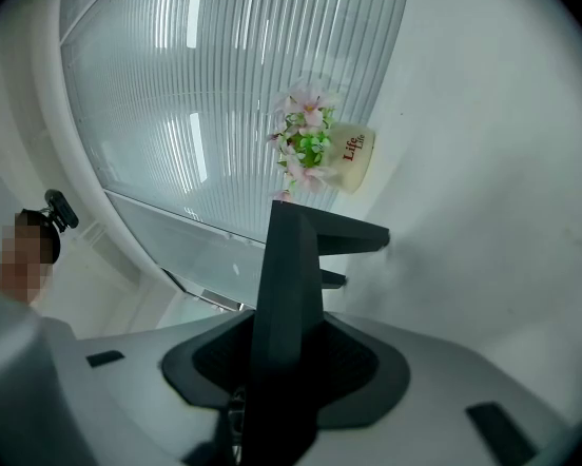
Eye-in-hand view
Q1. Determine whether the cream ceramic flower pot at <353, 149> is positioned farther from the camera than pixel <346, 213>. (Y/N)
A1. N.

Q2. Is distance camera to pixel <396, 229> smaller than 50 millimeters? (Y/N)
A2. N.

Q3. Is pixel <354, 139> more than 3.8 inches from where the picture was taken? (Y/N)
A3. Y.

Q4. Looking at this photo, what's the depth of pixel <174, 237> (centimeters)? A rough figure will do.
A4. Pixel <174, 237> has a depth from the camera of 91 centimeters.

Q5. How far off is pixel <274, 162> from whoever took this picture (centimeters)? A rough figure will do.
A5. The camera is separated from pixel <274, 162> by 45 centimeters.

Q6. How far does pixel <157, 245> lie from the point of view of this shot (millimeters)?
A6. Measured from the camera, pixel <157, 245> is 1092 millimeters away.

